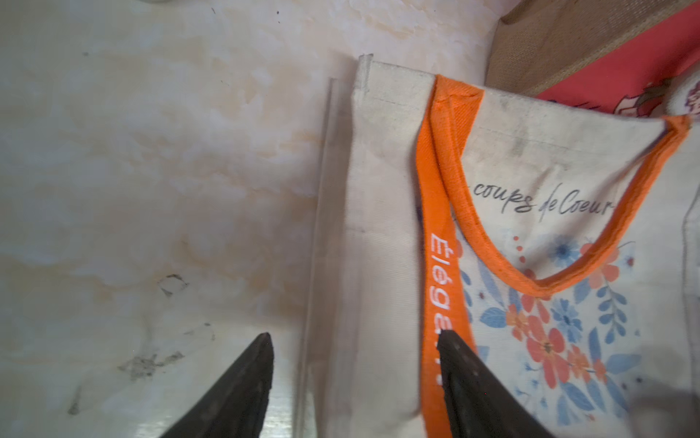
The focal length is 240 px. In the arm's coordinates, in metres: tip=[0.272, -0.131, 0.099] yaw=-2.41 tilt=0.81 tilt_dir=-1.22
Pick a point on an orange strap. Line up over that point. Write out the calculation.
Orange strap: at (455, 101)
Going straight down, the gripper lands at: (309, 319)
Offset right in the image ~ 0.091 m
Offset up in the image ~ 0.146 m
Image right, in the arm's axes = (cos(yaw), sin(yaw)) = (cos(-2.41), sin(-2.41)) = (-0.744, -0.668)
Image up, in the arm's axes = (-sin(yaw), cos(yaw)) = (0.668, -0.744)
Move = offset right * image right + offset up * image up = 0.091 * (-0.744, -0.668) + 0.146 * (0.668, -0.744) = (0.030, -0.169) m
New position = tip + move = (0.272, -0.131) + (0.030, -0.169) = (0.302, -0.300) m
Distance to move = sqrt(0.030**2 + (-0.169)**2) = 0.172 m
Lined up to begin with (within 0.02 m)? 0.172 >= 0.02, so no
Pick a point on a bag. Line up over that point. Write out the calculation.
Bag: at (591, 350)
Going straight down, the gripper lands at: (309, 319)
Offset right in the image ~ 0.231 m
Offset up in the image ~ -0.029 m
Image right, in the arm's axes = (cos(yaw), sin(yaw)) = (cos(-2.41), sin(-2.41)) = (-0.744, -0.668)
Image up, in the arm's axes = (-sin(yaw), cos(yaw)) = (0.668, -0.744)
Move = offset right * image right + offset up * image up = 0.231 * (-0.744, -0.668) + (-0.029) * (0.668, -0.744) = (-0.191, -0.133) m
New position = tip + move = (0.272, -0.131) + (-0.191, -0.133) = (0.081, -0.264) m
Distance to move = sqrt((-0.191)**2 + (-0.133)**2) = 0.233 m
Lined up to begin with (within 0.02 m)? 0.233 >= 0.02, so no
